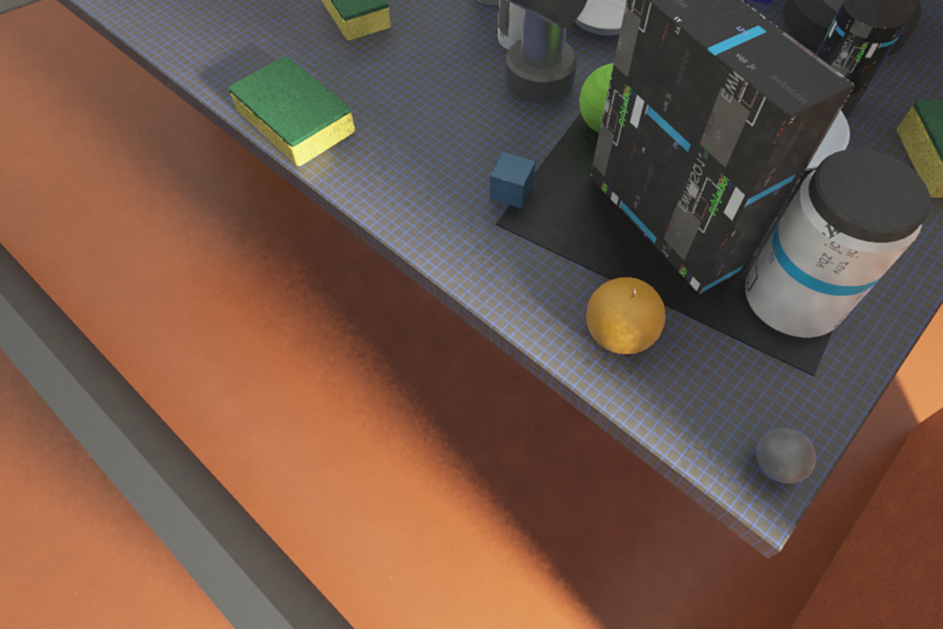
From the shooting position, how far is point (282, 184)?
5.487 ft

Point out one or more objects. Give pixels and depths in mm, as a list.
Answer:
- cube (512, 180): 635 mm
- box (710, 129): 499 mm

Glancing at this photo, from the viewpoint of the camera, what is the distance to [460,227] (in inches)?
25.62

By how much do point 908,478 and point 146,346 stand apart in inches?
57.61

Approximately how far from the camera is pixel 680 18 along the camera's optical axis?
1.585 feet

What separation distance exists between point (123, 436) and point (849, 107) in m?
0.726

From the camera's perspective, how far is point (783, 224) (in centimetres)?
52.9

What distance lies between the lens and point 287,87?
27.81 inches

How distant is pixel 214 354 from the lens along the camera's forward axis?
1.427 m

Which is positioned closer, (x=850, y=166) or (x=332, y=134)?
(x=850, y=166)

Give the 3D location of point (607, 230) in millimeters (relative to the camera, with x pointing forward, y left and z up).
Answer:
(646, -129, 80)

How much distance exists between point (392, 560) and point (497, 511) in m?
0.207

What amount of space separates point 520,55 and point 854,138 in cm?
35.9

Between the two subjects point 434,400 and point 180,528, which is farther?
point 434,400

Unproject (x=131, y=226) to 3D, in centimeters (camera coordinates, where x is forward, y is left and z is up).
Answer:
(160.6, 80.3, 20.7)

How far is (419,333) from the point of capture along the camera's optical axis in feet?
4.756

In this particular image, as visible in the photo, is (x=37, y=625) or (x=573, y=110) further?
(x=37, y=625)

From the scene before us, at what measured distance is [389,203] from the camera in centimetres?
66.7
